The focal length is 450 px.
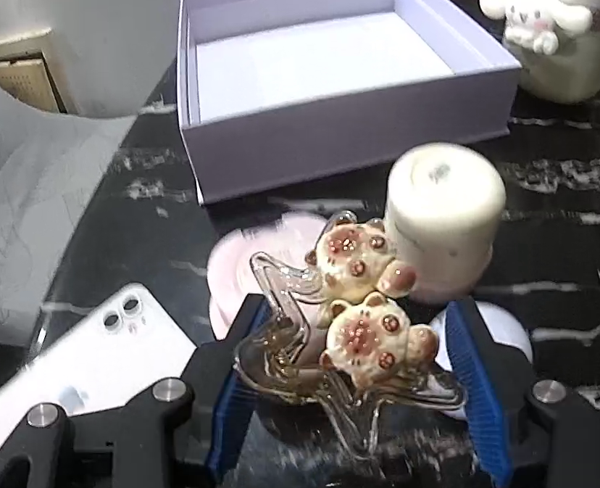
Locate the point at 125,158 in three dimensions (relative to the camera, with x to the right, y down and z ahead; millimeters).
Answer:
(-134, -60, 315)

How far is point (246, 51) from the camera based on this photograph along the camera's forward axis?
1.268 feet

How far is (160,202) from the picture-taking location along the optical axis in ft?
0.932

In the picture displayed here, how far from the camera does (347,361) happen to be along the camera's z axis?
0.088m

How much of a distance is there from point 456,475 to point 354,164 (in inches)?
7.71

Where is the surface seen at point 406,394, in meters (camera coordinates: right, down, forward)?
(0.022, 0.033, 0.090)

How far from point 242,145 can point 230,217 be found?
0.045 metres

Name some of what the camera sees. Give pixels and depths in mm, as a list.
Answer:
- open lilac cardboard box (345,126): 258 mm

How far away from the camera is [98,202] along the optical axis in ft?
0.949

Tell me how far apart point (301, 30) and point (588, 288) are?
34.8 cm

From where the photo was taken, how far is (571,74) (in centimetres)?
27.4

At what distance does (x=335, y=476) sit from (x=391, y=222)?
0.384 feet

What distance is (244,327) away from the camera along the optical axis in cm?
10.4

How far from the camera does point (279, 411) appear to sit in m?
0.198

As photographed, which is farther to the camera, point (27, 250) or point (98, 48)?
point (98, 48)

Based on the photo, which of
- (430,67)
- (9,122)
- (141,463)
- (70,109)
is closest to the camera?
(141,463)

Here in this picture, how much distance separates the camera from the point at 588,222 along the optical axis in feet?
0.788

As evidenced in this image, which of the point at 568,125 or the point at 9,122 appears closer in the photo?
the point at 568,125
